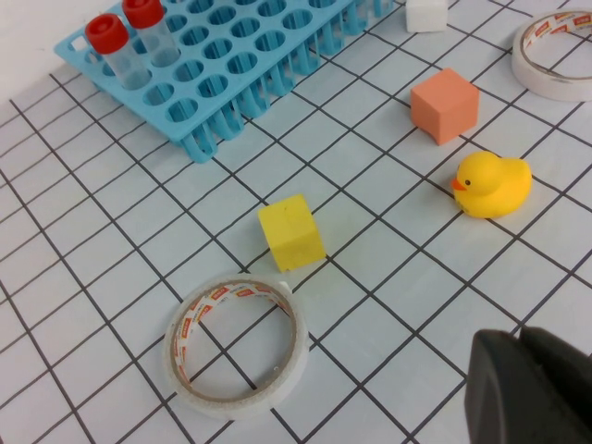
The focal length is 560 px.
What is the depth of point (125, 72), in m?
0.46
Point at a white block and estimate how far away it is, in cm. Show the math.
Pixel: (427, 14)
Edge pixels: (406, 16), (447, 16)
Size in pixels = 447 − 406 = 41 px
Actual size ≈ 3.6 cm
Depth = focal length × actual size / size in pixels = 560 × 3.6 / 41 = 49.2 cm
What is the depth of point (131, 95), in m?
0.47
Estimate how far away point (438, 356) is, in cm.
33.9
